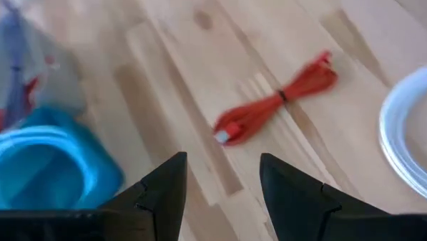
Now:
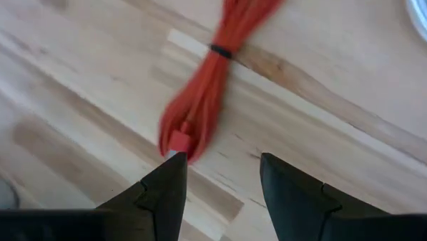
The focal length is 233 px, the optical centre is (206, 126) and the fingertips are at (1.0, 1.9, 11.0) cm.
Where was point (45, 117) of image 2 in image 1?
[148, 74]
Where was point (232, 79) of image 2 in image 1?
[277, 115]
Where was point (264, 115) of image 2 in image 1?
[285, 144]
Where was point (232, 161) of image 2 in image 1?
[251, 158]
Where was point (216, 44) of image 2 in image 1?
[281, 92]
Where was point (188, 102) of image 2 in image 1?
[248, 112]
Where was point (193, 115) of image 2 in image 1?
[246, 120]
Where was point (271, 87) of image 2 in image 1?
[296, 131]
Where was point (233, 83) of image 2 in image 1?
[277, 117]
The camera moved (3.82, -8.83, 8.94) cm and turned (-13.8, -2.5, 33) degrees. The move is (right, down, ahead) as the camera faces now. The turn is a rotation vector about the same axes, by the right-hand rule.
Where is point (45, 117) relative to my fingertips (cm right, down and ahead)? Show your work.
In image 1: (148, 74)
Lens distortion: small
With the camera's turn undone = (148, 74) rotated by (13.8, 2.5, -33) degrees = (119, 56)
Shift in x = 119 - 45 = 74 px
Pixels from centre = 119 - 206 = -87 px
Depth = (focal length * move right - pixels from centre * move ahead) / shift = (233 * 3.82 - (-87) * 8.94) / 74 = (890.06 - (-777.78)) / 74 = 1667.84 / 74 = 22.5 cm
Right of the camera: about -15.7 cm
Down from the camera: about -0.9 cm
From the fingertips = (right, down, depth) - fingertips = (-15.7, -0.9, 22.5) - (1.0, 1.9, 11.0) = (-16.7, -2.8, 11.5) cm
Between the fingers? no
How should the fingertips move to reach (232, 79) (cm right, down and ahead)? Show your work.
In image 1: (277, 115)
Lens distortion: small
With the camera's turn undone = (277, 115) rotated by (13.8, 2.5, -33) degrees = (257, 16)
Shift in y = 16 - 79 = -63 px
Pixels from centre = 16 - 126 = -110 px
Depth = (focal length * move down - pixels from centre * move ahead) / shift = (233 * (-8.83) - (-110) * 8.94) / (-63) = (-2057.39 - (-983.4)) / (-63) = -1073.99 / (-63) = 17.0 cm
Right of the camera = (x - centre x) * depth / focal length = (232 - 206) * 17.0 / 233 = 1.9 cm
Down from the camera = (y - centre y) * depth / focal length = (79 - 126) * 17.0 / 233 = -3.4 cm
From the fingertips = (right, down, depth) - fingertips = (1.9, -3.4, 17.0) - (1.0, 1.9, 11.0) = (0.9, -5.3, 6.0) cm
Between the fingers? no
